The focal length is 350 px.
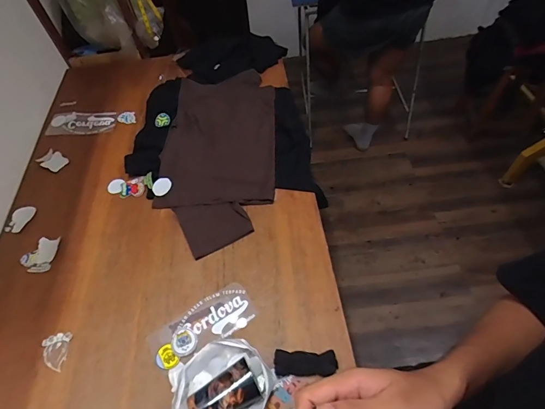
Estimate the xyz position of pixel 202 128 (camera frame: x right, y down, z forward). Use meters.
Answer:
(-0.230, -0.250, 1.154)

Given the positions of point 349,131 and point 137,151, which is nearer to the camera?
point 137,151

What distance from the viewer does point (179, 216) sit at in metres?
0.987

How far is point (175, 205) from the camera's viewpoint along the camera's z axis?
1010 mm

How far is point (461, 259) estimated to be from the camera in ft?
5.634

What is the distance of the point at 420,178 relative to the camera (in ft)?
6.685

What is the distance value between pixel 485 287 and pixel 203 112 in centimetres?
145.9

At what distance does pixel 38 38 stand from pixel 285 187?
112.0 cm

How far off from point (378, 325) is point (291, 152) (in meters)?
0.933

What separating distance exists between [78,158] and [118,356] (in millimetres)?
679

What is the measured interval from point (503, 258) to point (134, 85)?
182.4cm

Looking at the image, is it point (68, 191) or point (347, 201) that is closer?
point (68, 191)

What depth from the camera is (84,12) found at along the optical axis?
1.356 m

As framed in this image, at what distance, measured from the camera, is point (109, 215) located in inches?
39.90

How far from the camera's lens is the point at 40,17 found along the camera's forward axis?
1340 mm

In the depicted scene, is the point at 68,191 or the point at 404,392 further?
the point at 68,191

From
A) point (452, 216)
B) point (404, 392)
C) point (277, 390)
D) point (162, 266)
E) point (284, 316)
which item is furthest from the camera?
point (452, 216)

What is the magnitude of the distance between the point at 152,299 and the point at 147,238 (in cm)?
17.7

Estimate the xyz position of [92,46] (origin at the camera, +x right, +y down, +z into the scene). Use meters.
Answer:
(-0.754, -0.662, 1.475)

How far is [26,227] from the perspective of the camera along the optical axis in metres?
1.018

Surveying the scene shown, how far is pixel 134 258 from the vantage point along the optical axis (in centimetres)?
92.0

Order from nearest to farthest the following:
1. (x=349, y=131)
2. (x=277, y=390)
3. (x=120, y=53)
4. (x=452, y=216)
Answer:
(x=277, y=390)
(x=120, y=53)
(x=452, y=216)
(x=349, y=131)

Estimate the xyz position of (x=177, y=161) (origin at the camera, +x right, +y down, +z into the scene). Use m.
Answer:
(-0.294, -0.134, 1.086)
